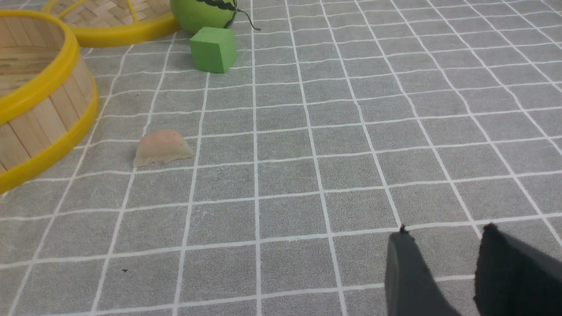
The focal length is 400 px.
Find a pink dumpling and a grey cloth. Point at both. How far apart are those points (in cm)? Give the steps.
Pink dumpling: pixel (162, 148), depth ≈ 33.1 cm
Grey cloth: pixel (333, 132), depth ≈ 34.0 cm
Difference across the image ≈ 14.4 cm
Depth difference = 34.0 − 33.1 = 0.9 cm
Straight-line distance = √(difference across the image² + depth difference²) = √(14.4² + 0.9²) = 14.4 cm
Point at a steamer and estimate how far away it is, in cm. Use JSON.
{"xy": [44, 114], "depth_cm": 30.6}
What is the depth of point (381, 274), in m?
0.24
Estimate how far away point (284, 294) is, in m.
0.23
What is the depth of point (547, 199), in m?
0.28
